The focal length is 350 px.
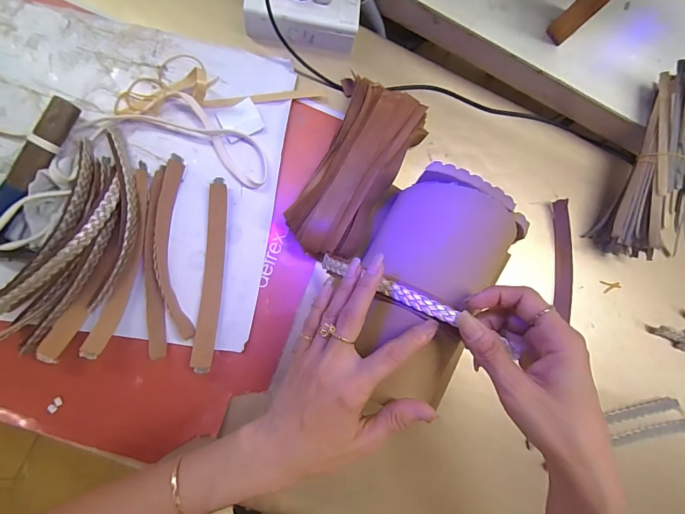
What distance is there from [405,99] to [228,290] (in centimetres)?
26.6

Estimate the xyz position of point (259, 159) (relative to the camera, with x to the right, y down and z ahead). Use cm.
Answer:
(-8.9, -10.4, 37.8)

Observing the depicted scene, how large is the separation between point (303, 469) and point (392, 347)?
0.10m

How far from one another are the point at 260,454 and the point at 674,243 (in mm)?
522

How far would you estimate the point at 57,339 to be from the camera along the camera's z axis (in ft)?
1.05

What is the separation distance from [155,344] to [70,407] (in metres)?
0.10

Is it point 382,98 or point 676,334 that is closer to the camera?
point 382,98

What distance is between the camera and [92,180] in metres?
0.34

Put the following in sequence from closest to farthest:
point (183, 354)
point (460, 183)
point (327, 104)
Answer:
point (460, 183) → point (183, 354) → point (327, 104)

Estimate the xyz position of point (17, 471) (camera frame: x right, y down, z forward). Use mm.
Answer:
(-868, 573, 939)

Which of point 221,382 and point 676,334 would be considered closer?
point 221,382

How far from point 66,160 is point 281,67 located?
9.29 inches

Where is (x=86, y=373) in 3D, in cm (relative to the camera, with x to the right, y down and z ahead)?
(-24.4, 11.1, 33.5)

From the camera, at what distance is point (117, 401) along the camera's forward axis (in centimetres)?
34.5

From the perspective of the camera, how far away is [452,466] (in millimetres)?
386

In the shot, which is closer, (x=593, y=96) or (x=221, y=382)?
(x=221, y=382)

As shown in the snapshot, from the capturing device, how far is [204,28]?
386mm

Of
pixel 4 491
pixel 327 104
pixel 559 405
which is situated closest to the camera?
pixel 559 405

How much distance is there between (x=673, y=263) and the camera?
43.3 cm

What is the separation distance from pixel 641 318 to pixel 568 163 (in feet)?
0.68

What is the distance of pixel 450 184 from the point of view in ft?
1.01

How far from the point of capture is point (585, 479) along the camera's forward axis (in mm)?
212

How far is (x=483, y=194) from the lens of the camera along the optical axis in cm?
29.4
